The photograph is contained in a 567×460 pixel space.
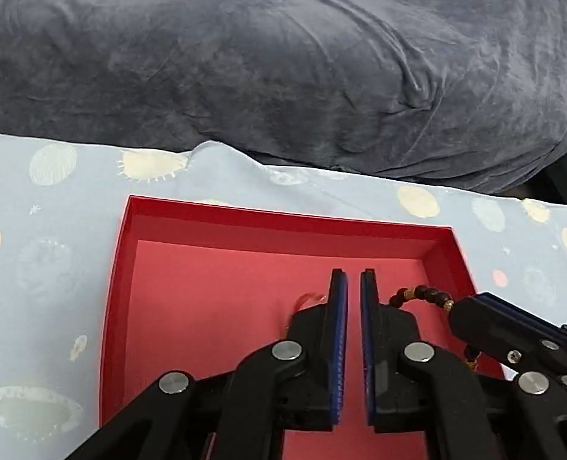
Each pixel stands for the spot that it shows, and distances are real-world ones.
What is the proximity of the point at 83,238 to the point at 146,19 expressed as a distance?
0.50 meters

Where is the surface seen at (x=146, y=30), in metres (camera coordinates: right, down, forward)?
(-0.262, -0.341, 0.557)

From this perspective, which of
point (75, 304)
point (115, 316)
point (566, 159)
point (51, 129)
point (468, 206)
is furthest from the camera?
point (566, 159)

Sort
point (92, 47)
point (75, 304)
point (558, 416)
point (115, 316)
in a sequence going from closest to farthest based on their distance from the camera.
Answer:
point (558, 416)
point (115, 316)
point (75, 304)
point (92, 47)

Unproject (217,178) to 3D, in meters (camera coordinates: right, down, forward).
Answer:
(-0.055, -0.042, 0.299)

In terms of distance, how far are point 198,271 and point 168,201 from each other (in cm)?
5.6

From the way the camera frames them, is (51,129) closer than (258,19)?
No

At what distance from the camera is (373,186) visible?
342mm

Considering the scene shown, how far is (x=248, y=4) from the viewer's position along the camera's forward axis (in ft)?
1.99

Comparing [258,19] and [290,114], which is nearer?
[258,19]

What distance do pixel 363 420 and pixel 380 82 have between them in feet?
2.17

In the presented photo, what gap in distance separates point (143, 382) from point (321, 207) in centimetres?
19.9

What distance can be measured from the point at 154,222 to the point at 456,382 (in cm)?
21.3

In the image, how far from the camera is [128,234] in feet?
0.72

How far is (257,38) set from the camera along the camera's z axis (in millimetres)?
609

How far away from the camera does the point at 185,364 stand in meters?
0.21

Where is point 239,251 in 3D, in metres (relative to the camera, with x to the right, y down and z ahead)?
(-0.033, 0.016, 0.269)

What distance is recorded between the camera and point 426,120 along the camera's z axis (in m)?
0.76

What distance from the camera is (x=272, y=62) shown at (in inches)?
24.97

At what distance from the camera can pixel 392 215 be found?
32.6cm

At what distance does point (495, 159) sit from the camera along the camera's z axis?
0.89 metres

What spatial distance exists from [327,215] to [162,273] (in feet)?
0.47

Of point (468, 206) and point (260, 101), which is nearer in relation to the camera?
point (468, 206)
